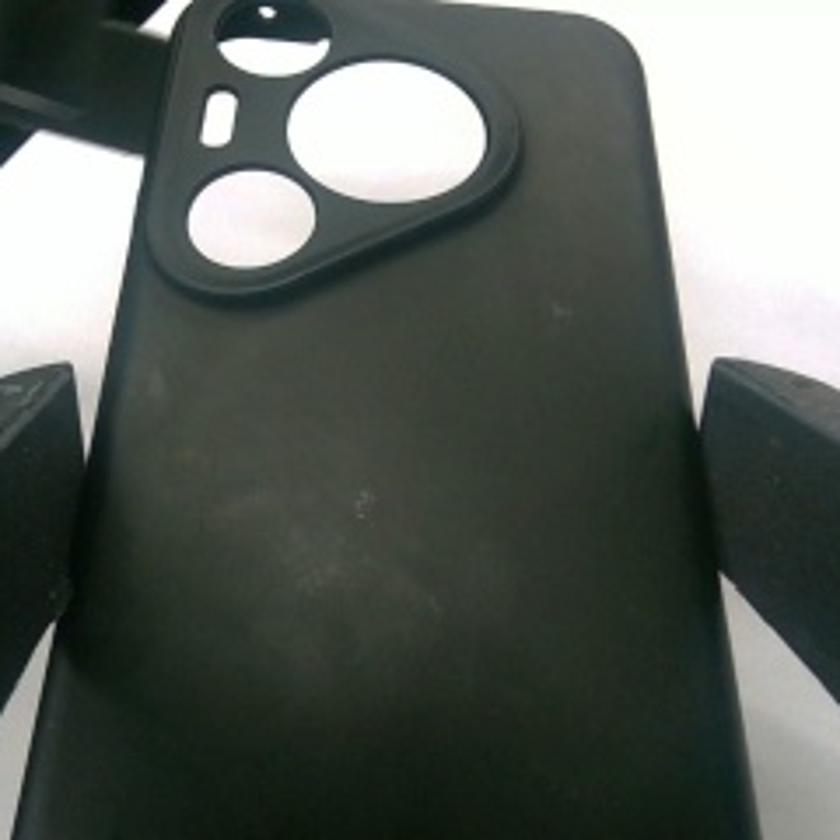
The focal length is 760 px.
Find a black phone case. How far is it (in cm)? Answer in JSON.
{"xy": [390, 645], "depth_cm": 7.4}
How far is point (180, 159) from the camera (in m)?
0.10
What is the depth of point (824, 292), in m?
0.17
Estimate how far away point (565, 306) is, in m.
0.09
